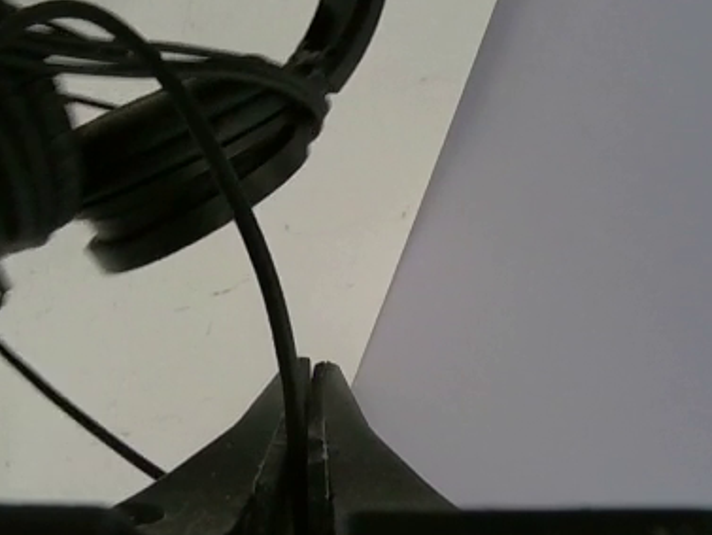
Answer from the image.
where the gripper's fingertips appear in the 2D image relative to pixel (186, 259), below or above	below
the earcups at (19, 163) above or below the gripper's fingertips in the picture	above
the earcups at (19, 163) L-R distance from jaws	5.9 centimetres to the left
